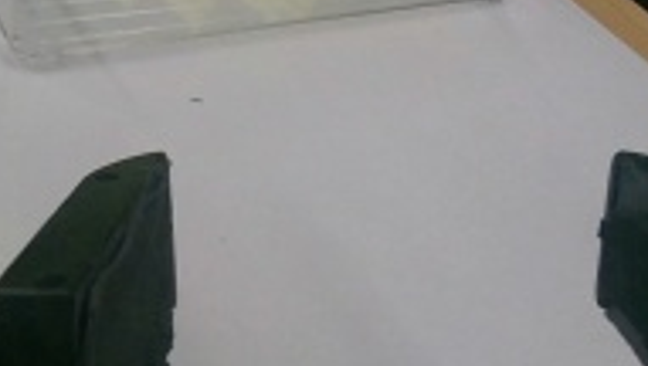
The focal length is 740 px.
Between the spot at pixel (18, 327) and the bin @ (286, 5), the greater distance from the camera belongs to the bin @ (286, 5).
